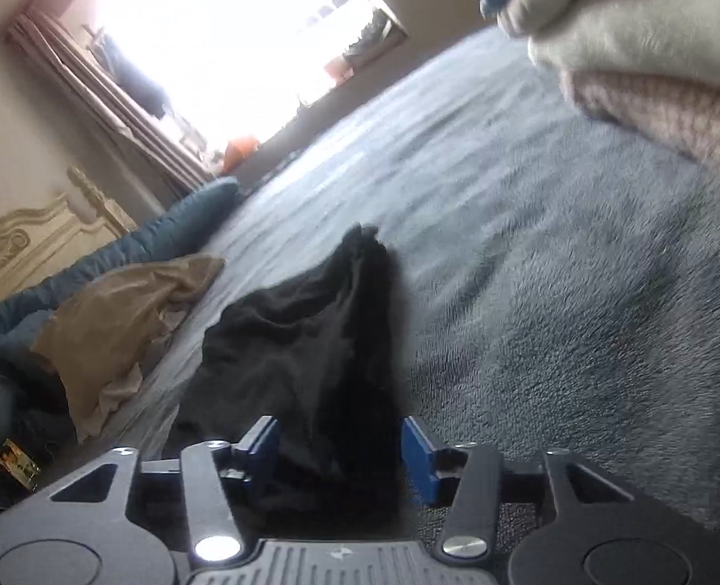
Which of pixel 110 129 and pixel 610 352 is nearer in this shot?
pixel 610 352

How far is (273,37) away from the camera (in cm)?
241.8

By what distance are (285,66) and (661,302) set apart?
2882 millimetres

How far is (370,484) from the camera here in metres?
0.151

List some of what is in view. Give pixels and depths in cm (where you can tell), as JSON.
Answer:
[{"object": "blue duvet", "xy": [165, 226], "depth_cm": 141.3}, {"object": "window", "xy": [233, 33]}, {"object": "tan garment", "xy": [119, 328], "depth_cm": 72.6}]

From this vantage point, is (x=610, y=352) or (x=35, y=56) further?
(x=35, y=56)

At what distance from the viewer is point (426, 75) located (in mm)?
1084

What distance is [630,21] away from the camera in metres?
0.131

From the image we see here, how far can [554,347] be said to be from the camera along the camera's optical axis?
16.5 cm

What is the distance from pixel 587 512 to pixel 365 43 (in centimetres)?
249.6

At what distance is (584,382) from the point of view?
0.472ft

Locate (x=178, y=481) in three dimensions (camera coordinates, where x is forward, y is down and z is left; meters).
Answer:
(0.076, 0.039, 0.038)

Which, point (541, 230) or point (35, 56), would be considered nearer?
point (541, 230)

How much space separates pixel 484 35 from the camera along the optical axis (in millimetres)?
1144

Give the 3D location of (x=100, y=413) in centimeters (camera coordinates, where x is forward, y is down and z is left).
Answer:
(66.4, 21.8, 48.6)

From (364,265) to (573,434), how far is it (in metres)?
0.188

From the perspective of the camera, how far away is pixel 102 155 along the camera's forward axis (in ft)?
7.043

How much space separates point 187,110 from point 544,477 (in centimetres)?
299.9
